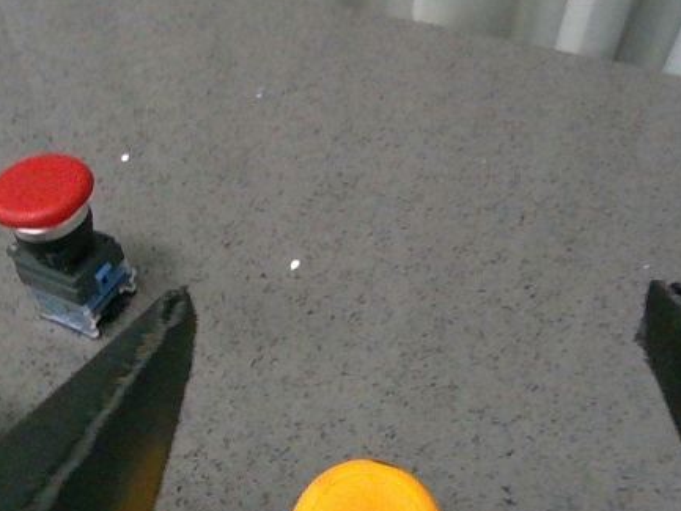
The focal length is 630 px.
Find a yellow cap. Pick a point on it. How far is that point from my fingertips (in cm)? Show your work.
Where the fingertips would meet: pixel (397, 305), depth ≈ 10.0 cm
Yellow cap: pixel (364, 502), depth ≈ 15.4 cm
Forward = object depth − fingertip depth = 15.4 − 10.0 = 5.4 cm
Right of the fingertips ≈ -0.4 cm
Down from the fingertips ≈ 6.1 cm
Straight-line distance = √(forward² + right² + down²) = √(5.4² + (-0.4)² + 6.1²) = 8.2 cm
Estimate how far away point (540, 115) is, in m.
0.41
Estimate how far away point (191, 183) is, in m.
0.35
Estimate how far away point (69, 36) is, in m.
0.47
